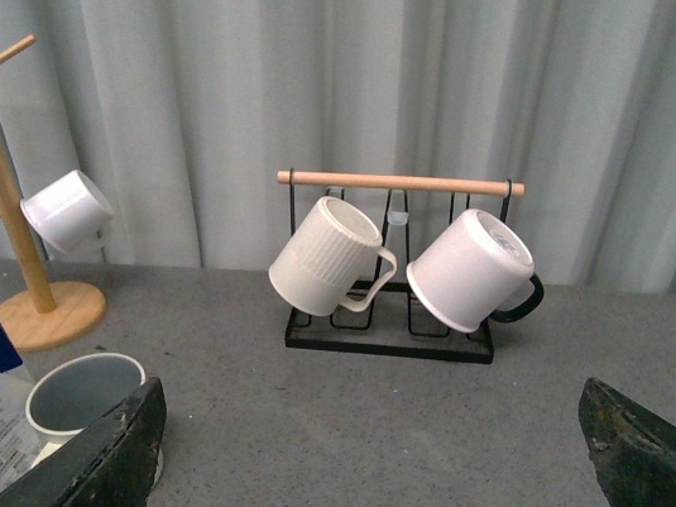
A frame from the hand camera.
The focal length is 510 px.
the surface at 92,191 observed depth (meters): 0.541
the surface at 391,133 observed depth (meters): 0.600
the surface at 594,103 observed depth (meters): 0.583
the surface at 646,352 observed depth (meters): 0.556
